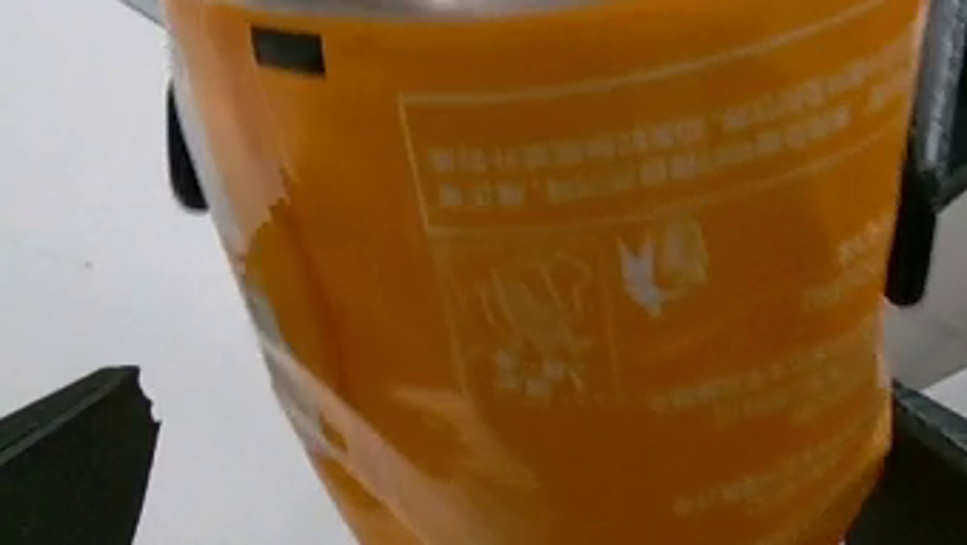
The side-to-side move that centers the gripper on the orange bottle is 7 millimetres to the right.
